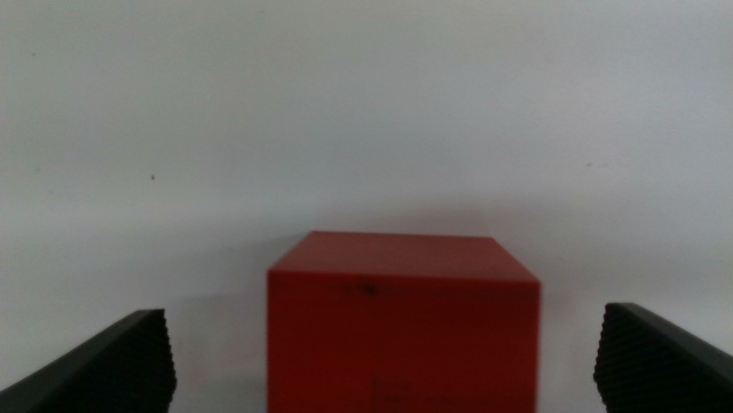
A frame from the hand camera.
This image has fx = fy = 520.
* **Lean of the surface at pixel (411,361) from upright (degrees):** 90
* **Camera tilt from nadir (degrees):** 6
